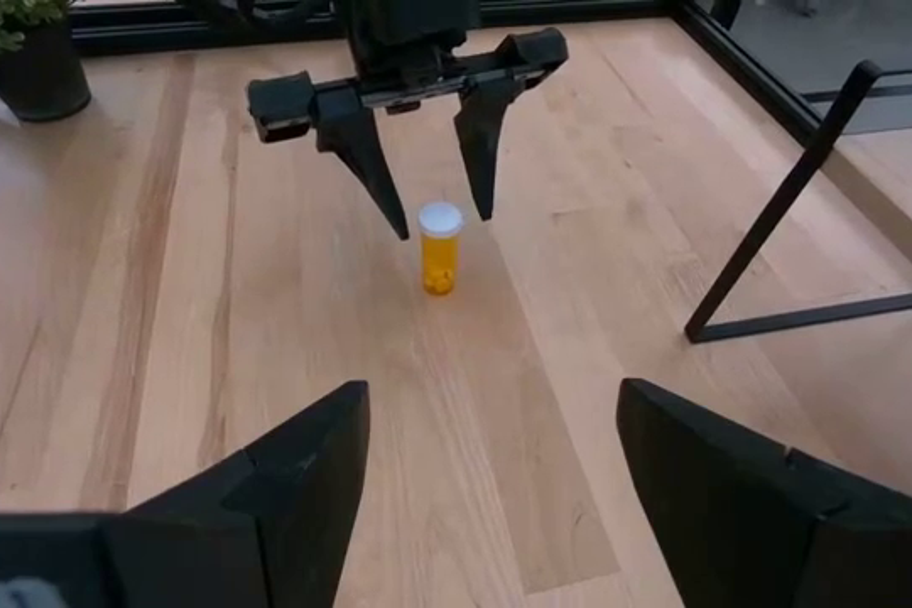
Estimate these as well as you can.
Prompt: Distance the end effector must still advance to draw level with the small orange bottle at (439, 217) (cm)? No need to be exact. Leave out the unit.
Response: 23

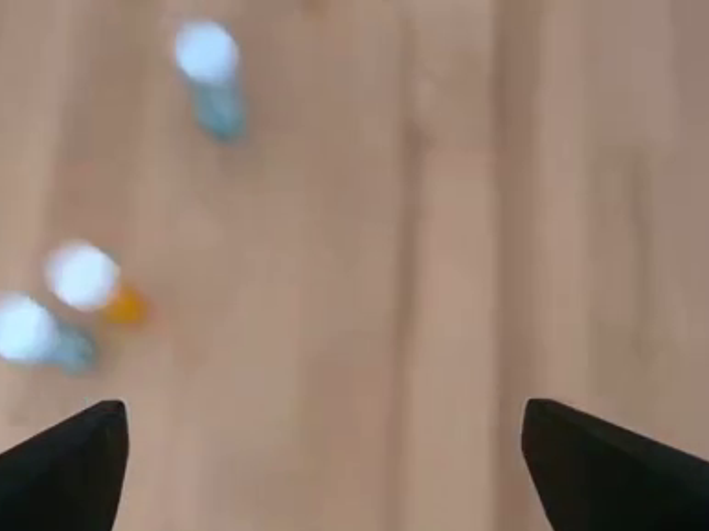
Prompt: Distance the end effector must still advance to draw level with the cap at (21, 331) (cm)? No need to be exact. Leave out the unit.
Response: 13

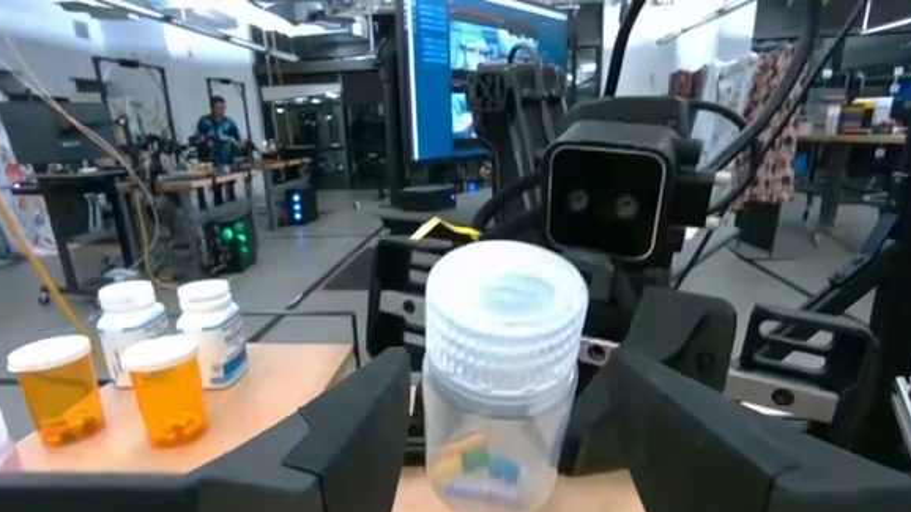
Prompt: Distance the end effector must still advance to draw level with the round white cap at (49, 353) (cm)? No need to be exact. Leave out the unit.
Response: 21

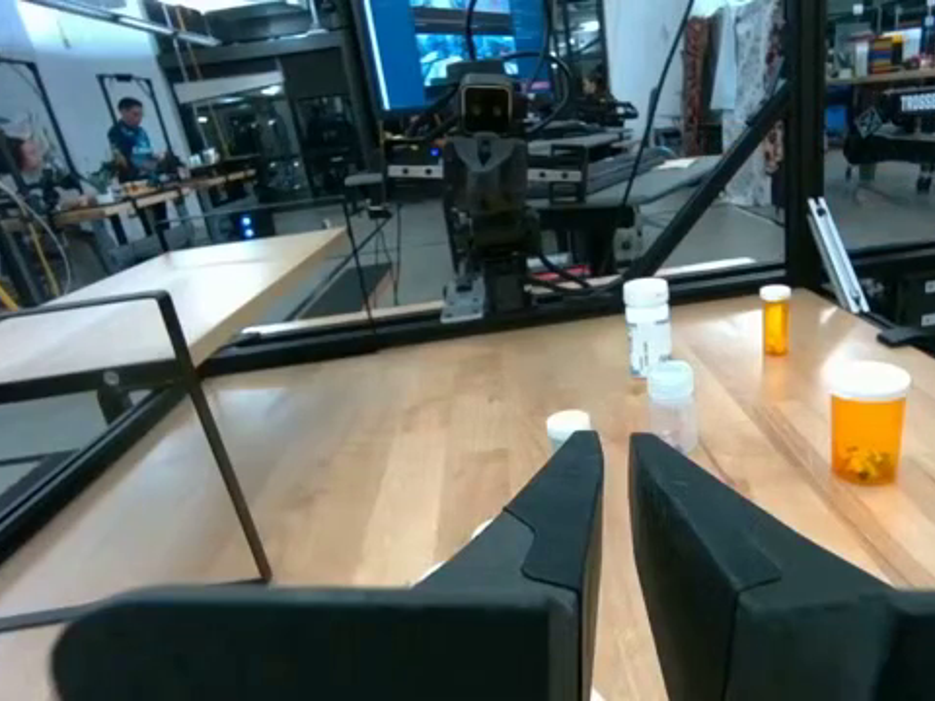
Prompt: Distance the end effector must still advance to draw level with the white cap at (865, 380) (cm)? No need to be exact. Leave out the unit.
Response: 25

